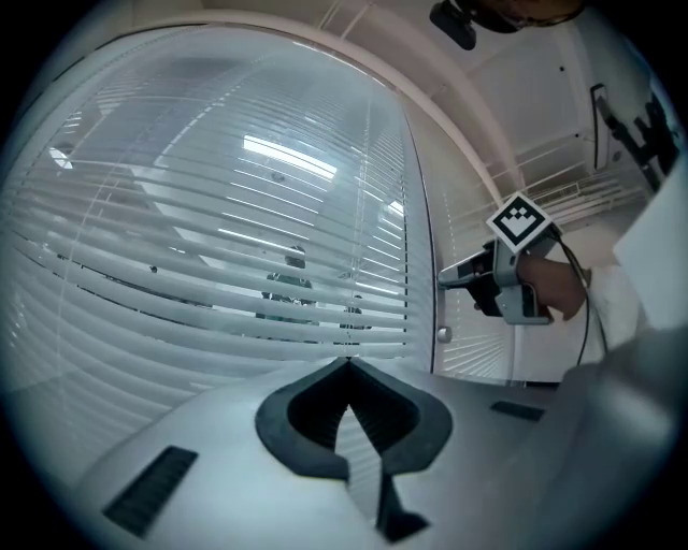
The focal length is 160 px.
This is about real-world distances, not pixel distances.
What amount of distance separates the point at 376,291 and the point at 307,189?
18.4 centimetres

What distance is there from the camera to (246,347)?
143 millimetres

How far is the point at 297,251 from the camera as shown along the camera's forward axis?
0.635 feet

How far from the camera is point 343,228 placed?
237mm

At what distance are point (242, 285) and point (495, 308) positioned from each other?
1.144 feet

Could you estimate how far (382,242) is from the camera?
27.2cm

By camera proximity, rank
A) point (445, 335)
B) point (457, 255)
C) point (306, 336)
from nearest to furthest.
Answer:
1. point (306, 336)
2. point (445, 335)
3. point (457, 255)

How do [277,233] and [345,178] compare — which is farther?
[345,178]

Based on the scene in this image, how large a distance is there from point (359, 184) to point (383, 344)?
27.9 centimetres

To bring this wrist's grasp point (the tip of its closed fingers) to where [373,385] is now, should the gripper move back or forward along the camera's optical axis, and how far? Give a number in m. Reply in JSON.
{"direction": "back", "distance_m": 0.034}

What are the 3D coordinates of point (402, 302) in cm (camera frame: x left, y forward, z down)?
(-9.7, 26.3, 4.5)

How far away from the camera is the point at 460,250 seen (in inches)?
17.56

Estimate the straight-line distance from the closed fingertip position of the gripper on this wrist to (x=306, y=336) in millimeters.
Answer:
87

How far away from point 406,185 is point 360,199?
0.175m

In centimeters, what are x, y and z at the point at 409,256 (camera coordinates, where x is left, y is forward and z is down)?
(-12.2, 29.7, -3.7)

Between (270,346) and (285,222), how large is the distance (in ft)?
0.482

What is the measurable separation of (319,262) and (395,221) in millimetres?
185

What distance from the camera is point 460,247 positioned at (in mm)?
452

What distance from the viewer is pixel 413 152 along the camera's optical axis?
1.393 feet

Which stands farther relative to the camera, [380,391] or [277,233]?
[277,233]

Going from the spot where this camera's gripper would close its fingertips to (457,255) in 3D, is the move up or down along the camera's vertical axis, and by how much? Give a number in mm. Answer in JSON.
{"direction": "up", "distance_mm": 115}

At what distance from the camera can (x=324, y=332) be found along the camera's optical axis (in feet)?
0.620

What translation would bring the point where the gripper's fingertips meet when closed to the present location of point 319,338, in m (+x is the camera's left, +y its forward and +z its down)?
(0.038, 0.075, 0.022)

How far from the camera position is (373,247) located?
259 millimetres

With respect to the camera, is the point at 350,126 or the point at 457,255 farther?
the point at 457,255

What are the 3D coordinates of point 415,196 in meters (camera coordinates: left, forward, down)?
(-0.173, 0.359, -0.197)

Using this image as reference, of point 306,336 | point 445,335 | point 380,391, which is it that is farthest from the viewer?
point 445,335
